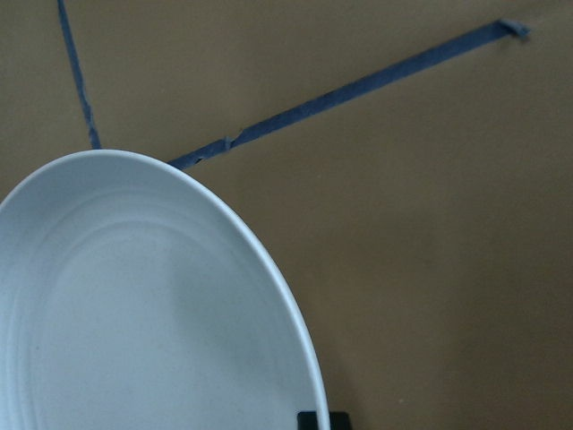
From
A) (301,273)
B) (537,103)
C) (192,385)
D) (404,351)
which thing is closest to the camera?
(192,385)

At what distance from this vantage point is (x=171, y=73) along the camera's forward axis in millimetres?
322

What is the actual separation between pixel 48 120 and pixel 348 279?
1.055ft

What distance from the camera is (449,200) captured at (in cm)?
23.7

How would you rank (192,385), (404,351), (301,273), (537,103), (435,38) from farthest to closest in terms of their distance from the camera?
(301,273) > (404,351) > (435,38) > (537,103) > (192,385)

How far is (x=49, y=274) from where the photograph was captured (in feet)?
0.73

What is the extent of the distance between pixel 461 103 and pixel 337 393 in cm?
19.5

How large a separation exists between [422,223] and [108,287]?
17.6 centimetres

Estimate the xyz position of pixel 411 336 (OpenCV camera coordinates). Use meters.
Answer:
(0.077, 0.076, 0.254)

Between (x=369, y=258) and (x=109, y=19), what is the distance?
0.29 m

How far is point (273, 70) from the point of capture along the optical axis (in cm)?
28.2

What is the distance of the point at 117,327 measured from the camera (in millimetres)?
201

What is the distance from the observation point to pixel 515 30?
0.22 metres

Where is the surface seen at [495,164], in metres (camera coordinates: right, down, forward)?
(0.114, -0.027, 0.226)

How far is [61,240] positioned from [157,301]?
71 millimetres

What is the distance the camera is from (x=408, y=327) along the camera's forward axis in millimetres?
255

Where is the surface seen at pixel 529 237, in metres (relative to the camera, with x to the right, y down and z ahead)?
(0.130, 0.013, 0.221)

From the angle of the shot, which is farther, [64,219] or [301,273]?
[301,273]

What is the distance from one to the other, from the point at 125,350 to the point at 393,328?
156 mm

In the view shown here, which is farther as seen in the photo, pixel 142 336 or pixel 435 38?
pixel 435 38

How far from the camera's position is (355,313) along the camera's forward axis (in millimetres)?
267

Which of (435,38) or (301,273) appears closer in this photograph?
(435,38)

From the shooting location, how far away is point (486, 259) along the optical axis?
0.759 feet
